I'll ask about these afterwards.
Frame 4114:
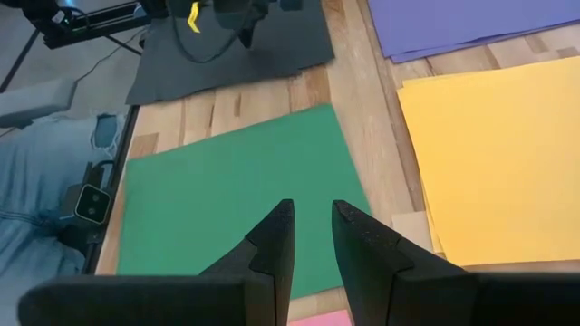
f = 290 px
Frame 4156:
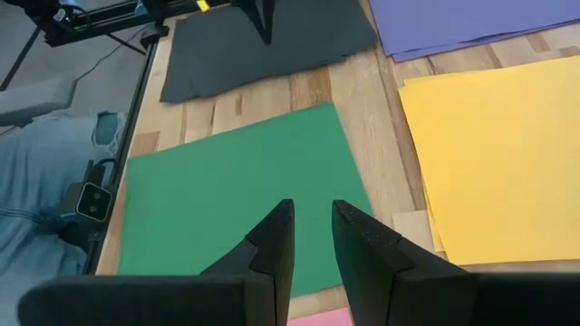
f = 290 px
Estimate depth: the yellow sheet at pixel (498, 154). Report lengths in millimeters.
322 millimetres
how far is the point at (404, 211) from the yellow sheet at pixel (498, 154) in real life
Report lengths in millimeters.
123 millimetres
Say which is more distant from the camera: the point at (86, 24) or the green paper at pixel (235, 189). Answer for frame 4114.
The point at (86, 24)
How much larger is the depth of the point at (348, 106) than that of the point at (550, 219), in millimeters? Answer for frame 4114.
121 millimetres
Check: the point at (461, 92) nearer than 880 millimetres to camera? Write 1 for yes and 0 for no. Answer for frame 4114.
1
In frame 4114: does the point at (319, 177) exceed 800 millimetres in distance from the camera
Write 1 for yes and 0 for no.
0
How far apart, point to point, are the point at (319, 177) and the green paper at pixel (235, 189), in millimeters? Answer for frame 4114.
108 millimetres
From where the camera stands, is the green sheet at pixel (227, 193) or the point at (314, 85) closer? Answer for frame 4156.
The green sheet at pixel (227, 193)
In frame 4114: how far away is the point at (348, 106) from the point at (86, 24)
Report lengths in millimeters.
614 millimetres
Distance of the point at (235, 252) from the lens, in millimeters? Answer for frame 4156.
66 millimetres
